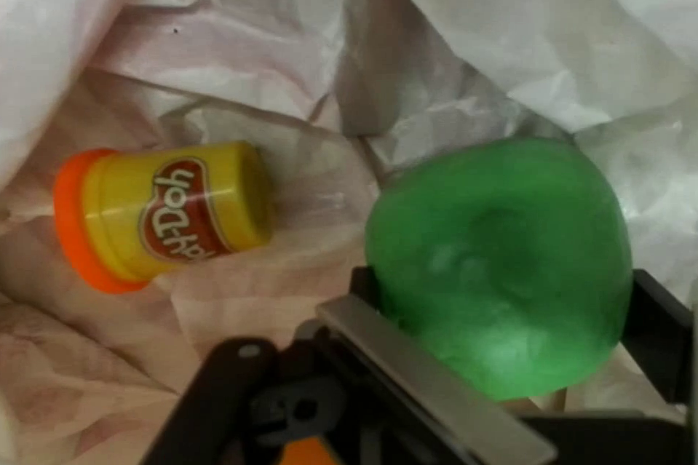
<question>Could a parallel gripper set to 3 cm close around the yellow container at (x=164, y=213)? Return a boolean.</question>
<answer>False</answer>
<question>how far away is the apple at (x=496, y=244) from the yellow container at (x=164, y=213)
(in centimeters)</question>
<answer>10.6</answer>
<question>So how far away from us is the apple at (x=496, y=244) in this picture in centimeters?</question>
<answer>13.2</answer>
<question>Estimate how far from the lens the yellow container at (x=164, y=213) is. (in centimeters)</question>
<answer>17.0</answer>
